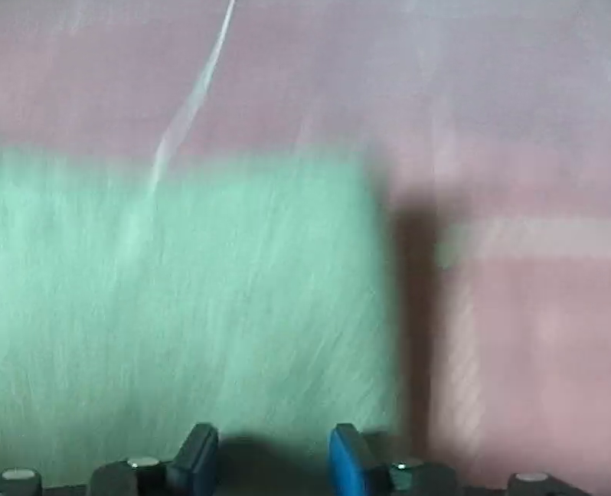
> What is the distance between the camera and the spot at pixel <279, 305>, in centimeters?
19.8 cm
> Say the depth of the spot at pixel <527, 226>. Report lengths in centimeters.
23.2 cm
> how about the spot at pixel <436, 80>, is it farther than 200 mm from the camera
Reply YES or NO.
YES
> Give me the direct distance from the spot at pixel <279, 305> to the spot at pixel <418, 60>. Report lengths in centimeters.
22.1 cm
